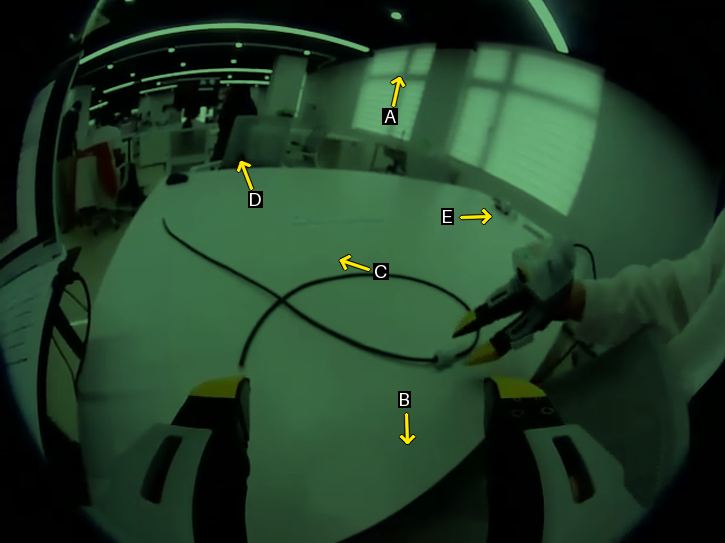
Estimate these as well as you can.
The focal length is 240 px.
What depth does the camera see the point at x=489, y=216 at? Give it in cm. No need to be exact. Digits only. 119
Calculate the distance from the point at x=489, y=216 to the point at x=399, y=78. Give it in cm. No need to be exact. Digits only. 312
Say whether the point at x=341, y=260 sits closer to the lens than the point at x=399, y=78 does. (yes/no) yes
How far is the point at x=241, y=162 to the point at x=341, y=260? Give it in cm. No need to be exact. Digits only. 124
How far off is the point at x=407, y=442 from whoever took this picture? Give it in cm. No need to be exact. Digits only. 21
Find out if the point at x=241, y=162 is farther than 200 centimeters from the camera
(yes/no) no
